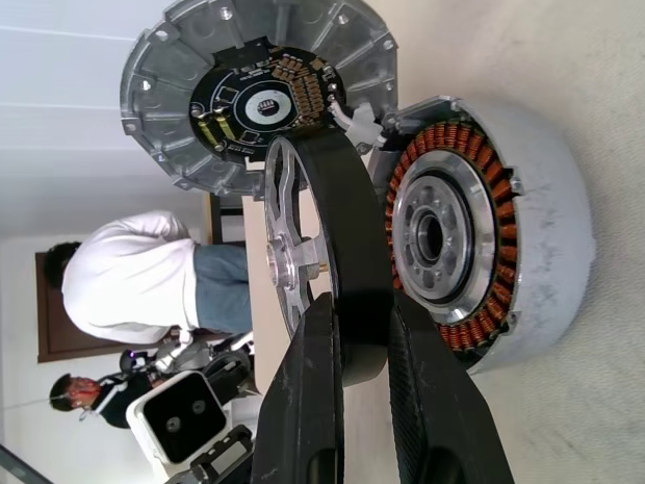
### What's the range from the camera to the spoked rotor at 330,245 (cm)?
The spoked rotor at 330,245 sits about 8.6 cm away.

### So how far away from us is the lid at 185,88 in this picture (cm)?
Roughly 11.6 cm from the viewpoint.

### In terms of distance from the camera, does the motor housing at 506,239 exceed pixel 441,169?
no

### I want to know how far the lid at 185,88 is from the spoked rotor at 330,245. Give it in cm.
Around 6.7 cm.

### quick check: pixel 209,41 or pixel 137,409 closer to cam?
The nearer one is pixel 209,41.

